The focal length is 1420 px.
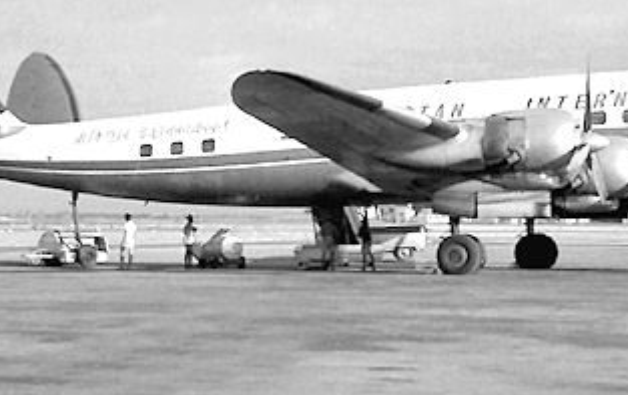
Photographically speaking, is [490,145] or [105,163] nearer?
[490,145]

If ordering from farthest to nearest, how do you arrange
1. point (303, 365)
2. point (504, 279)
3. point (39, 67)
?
1. point (39, 67)
2. point (504, 279)
3. point (303, 365)

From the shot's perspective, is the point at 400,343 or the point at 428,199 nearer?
the point at 400,343

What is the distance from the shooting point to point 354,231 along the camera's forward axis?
1566 inches

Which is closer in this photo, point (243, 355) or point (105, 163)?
point (243, 355)

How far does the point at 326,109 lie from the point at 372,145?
177 centimetres

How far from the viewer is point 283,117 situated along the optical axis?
103 ft

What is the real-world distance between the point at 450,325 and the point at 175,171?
20272 mm

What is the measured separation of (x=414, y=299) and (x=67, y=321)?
6327mm

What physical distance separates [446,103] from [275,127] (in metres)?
5.17

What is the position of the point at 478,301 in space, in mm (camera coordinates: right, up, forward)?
(2656, -1690, 22771)

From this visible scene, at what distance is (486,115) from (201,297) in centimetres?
1191

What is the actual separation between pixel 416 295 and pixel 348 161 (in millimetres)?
9007

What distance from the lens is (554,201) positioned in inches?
1224

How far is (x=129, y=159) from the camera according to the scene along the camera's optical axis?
38.5 m

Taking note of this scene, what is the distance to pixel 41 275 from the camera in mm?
34158

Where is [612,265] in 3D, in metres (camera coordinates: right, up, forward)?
(8.34, -1.91, 38.99)

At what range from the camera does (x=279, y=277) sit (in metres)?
31.7

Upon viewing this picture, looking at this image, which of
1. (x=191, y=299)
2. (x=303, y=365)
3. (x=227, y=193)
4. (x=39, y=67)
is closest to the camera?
(x=303, y=365)

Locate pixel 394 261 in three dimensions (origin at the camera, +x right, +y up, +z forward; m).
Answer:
(2.35, -1.89, 41.55)

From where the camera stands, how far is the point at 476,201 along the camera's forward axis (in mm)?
31480

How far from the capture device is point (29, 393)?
11.8 meters

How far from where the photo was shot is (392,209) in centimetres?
4499
